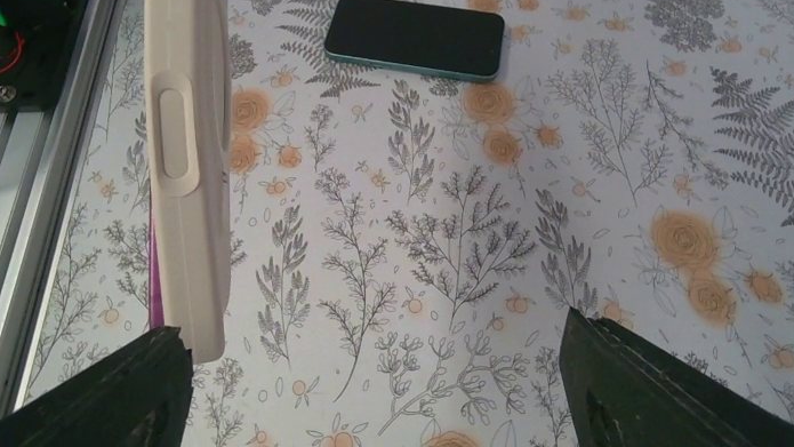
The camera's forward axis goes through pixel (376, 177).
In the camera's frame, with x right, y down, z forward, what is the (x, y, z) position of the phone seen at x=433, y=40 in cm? (4.8, -11.5, 41.2)
